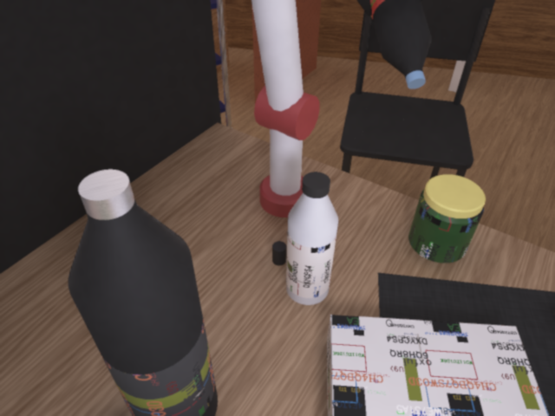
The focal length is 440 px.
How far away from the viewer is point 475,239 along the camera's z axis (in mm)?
670

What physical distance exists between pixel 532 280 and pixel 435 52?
47.99 inches

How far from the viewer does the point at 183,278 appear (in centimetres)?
31.6

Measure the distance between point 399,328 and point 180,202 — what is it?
40.2cm

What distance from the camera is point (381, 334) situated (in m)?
0.488

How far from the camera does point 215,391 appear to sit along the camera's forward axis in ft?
1.529

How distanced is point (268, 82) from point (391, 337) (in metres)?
0.337

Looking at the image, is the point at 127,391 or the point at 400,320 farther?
the point at 400,320

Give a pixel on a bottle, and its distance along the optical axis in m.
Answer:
(141, 303), 0.295 m

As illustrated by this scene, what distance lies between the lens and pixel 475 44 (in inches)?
61.10

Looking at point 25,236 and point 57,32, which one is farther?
point 25,236

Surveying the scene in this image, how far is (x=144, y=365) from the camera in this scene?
0.338m

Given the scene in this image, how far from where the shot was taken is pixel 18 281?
606 millimetres

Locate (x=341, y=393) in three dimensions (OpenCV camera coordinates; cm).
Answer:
(6.3, 18.3, 43.9)

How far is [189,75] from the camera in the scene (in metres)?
0.784

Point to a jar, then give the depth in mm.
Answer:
(447, 218), 578 mm

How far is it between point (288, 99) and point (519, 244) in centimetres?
40.9

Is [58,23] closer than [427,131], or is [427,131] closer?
[58,23]

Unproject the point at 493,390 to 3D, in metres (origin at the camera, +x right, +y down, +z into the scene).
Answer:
(0.215, 0.182, 0.442)
